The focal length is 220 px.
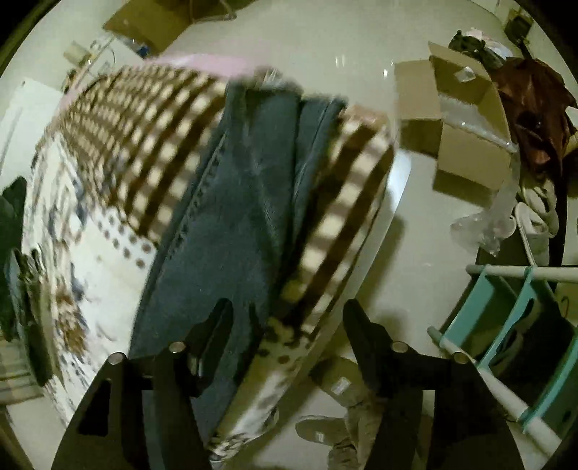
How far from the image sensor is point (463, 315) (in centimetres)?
44.9

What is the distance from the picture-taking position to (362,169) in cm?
18.8

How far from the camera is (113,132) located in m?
0.245

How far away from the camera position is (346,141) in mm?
187

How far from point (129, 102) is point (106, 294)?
315mm

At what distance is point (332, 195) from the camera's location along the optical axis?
194 mm

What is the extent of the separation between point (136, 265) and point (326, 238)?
242 mm

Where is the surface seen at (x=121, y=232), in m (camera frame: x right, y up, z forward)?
(-0.233, 0.020, 0.248)

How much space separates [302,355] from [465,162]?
684 millimetres

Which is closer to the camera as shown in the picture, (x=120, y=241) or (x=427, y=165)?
(x=120, y=241)

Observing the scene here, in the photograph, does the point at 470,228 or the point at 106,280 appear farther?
the point at 470,228

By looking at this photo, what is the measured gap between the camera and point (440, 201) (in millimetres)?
592

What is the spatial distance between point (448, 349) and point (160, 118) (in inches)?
29.22

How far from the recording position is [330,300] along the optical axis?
0.712 feet

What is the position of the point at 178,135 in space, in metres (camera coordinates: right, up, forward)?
(-0.136, 0.138, 0.229)

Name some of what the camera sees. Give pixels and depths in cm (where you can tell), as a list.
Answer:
- checked cover [145,119]: 23.6 cm
- legs [231,224]
- teal rack [506,307]
- cardboard box [466,152]

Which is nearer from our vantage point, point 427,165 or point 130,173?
point 130,173

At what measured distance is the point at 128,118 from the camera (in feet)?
0.794
